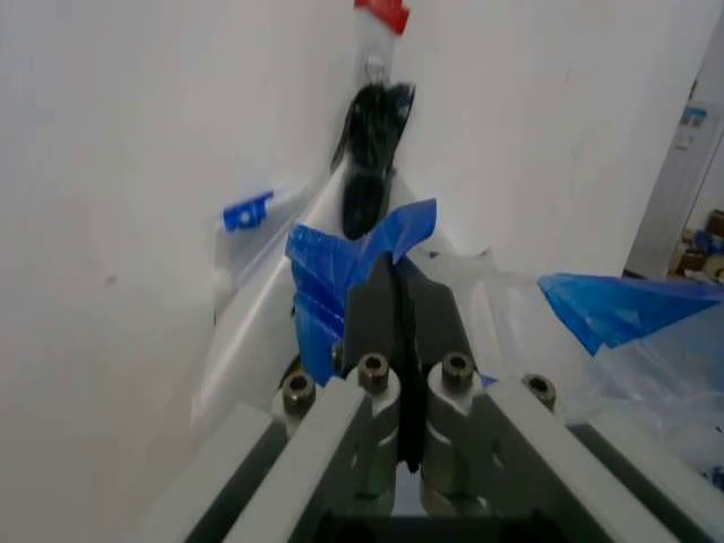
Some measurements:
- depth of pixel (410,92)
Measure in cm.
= 39.5
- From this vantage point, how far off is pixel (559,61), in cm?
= 45.6
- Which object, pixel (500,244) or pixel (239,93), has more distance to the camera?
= pixel (500,244)
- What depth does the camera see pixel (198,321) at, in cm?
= 39.8
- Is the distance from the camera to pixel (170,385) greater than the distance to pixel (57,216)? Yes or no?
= Yes.
